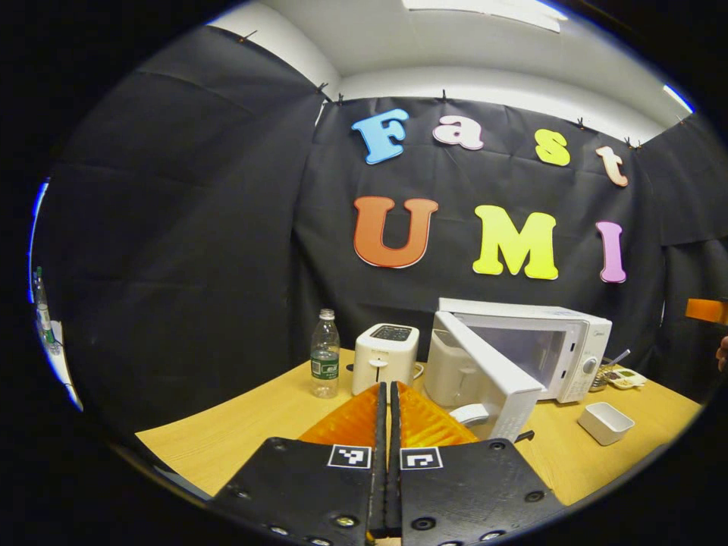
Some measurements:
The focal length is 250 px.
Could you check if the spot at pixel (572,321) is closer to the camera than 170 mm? no
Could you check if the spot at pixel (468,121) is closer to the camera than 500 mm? no
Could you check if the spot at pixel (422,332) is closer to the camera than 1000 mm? yes
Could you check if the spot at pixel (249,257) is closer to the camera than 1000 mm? yes
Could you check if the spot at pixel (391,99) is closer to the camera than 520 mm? no
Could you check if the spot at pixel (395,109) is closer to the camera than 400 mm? no
